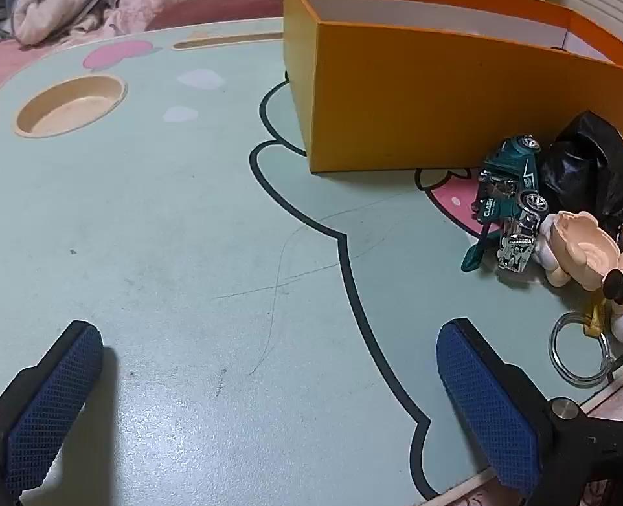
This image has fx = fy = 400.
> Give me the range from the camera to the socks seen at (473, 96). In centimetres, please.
I can't tell, because I don't see any socks.
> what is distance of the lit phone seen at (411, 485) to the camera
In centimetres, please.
I can't answer that: there isn't a lit phone in the photo.
> I'd like the distance from the camera to the teal toy car seen at (509, 184). In centimetres, please.
I'd say 13 centimetres.
> What is the Euclidean distance between point (85, 110) and the mint table seen at (140, 223) (centimetres)?
approx 12 centimetres
> Can you see an orange box?
Yes
> Q: distance between point (2, 219) and point (375, 85) (centimetres)?
Around 17 centimetres.
